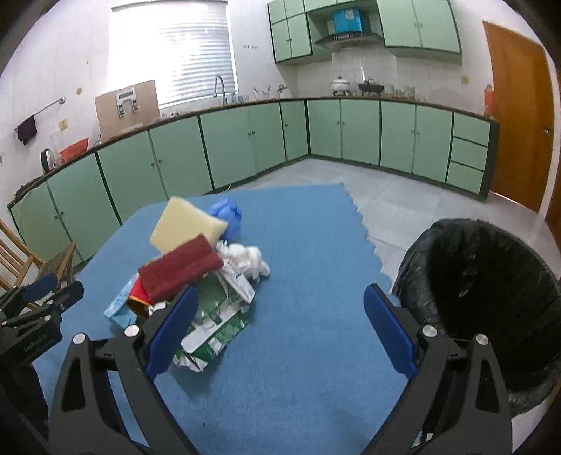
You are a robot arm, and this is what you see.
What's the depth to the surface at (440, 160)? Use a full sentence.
The distance between the lens and the surface at (440, 160) is 147 cm.
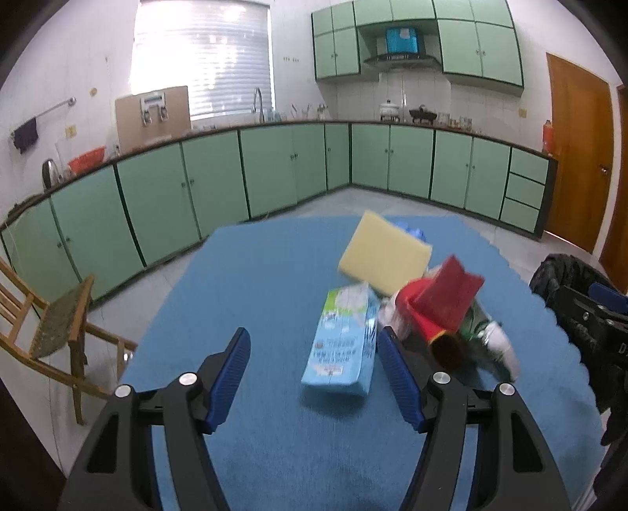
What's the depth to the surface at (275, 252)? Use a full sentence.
The distance between the lens and the surface at (275, 252) is 40 cm.
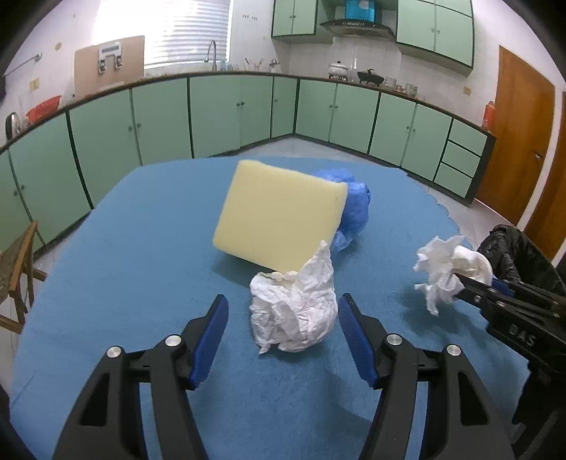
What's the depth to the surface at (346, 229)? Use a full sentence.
The distance between the lens and the surface at (346, 229) is 20 cm.
